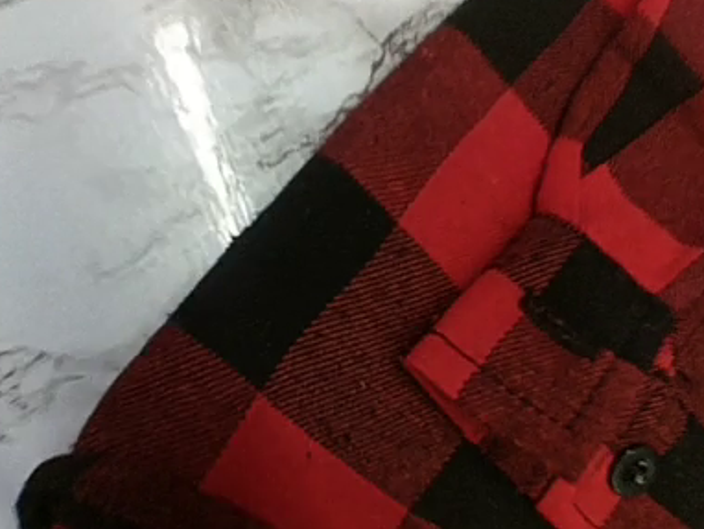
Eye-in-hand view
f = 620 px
Query: What's the camera's distance to the shirt located at <563, 231>? A rough figure will do.
Result: 116 millimeters
Query: What's the camera's distance to the spot at pixel <273, 367>? A rough figure will do.
Result: 105 millimeters
Query: What's the camera's distance to the spot at pixel <170, 380>? A rough figure will do.
Result: 102 millimeters
Query: What's the camera's distance to the spot at pixel <481, 305>? A rough figure will do.
Result: 112 millimeters
